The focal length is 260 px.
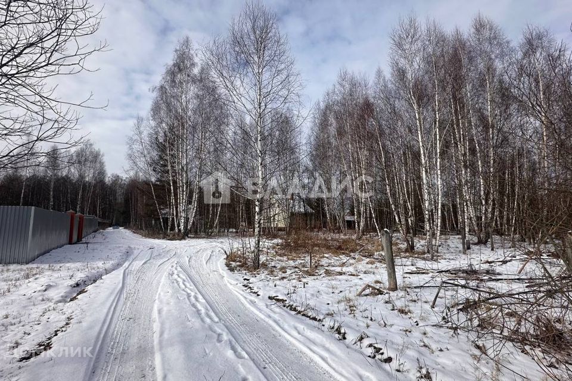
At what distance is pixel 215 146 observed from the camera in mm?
8484

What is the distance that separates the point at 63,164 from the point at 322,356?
12.2ft

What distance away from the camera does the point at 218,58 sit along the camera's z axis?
24.1 ft

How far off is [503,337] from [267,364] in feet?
7.66

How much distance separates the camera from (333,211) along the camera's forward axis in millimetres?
18922

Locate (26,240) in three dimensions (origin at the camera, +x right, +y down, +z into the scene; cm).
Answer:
(-849, 163, 848)

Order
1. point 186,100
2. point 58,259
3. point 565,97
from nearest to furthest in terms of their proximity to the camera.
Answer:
point 565,97 < point 58,259 < point 186,100

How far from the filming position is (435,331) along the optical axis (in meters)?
3.26

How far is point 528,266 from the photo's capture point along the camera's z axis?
21.5 ft

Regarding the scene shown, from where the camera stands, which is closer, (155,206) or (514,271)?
(514,271)

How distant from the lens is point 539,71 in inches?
217

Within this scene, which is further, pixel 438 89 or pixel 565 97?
pixel 438 89

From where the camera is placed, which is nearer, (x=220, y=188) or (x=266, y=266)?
(x=266, y=266)

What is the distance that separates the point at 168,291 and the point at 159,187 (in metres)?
20.0

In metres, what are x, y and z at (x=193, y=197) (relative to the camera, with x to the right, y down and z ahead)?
(-6.12, 0.50, 17.23)

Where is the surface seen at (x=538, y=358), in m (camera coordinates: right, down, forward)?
(2.31, 1.54, 2.38)

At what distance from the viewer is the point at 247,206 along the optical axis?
20953mm

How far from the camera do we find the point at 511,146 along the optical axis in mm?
5262

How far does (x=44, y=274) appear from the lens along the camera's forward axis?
21.4ft

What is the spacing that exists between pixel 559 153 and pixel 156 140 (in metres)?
18.9

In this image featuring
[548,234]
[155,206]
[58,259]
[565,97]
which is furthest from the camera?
[155,206]

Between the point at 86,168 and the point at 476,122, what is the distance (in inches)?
1576

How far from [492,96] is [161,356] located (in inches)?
597
